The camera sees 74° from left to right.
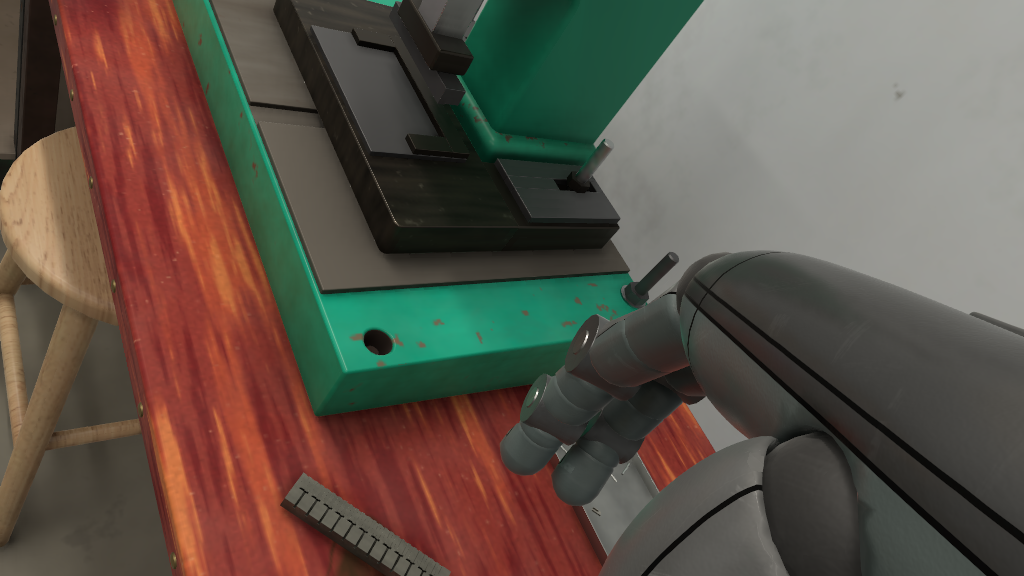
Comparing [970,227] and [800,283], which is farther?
[970,227]

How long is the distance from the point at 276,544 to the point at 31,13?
2.445ft

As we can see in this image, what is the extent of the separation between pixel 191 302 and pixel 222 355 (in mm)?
38

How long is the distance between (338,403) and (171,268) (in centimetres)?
12.6

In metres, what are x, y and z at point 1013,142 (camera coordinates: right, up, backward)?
(0.372, 0.108, -0.506)

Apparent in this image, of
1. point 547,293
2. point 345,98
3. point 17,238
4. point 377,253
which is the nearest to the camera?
point 377,253

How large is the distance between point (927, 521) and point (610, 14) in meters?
0.432

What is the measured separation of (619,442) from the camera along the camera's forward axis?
0.220 m

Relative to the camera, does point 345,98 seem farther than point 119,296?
Yes

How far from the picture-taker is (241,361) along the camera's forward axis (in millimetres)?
378

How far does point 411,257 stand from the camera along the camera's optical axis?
425mm

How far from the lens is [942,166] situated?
1.779ft

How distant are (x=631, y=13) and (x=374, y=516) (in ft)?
1.156

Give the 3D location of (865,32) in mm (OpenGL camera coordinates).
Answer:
(301, 217, -581)

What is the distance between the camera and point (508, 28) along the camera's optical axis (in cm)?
47.6

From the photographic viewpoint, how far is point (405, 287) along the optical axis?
0.410 meters

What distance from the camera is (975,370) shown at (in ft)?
0.241

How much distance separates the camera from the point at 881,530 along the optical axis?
0.230 ft

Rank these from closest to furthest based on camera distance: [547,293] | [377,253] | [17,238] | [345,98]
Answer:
[377,253] → [345,98] → [547,293] → [17,238]

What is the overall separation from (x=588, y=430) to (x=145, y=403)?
9.56 inches

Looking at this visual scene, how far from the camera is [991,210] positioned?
0.519 metres

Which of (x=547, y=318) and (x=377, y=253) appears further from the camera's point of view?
(x=547, y=318)

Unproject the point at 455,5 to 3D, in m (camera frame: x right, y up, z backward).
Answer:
(-0.035, 0.174, -0.422)
